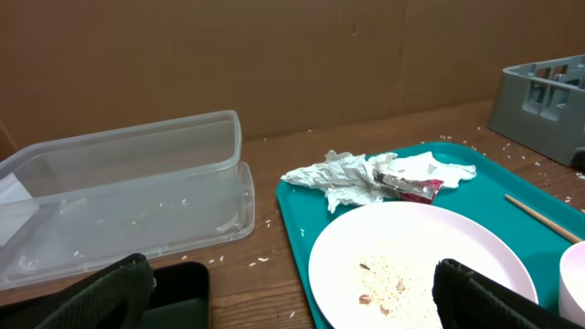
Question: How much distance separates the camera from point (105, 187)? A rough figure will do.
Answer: 297 mm.

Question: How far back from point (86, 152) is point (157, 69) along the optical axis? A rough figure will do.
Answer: 82 mm.

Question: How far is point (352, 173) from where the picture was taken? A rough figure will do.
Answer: 393 mm.

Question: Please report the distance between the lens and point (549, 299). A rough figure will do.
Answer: 248 mm.

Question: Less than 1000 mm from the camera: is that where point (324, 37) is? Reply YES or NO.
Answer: YES.

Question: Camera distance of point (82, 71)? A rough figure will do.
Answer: 504 mm.

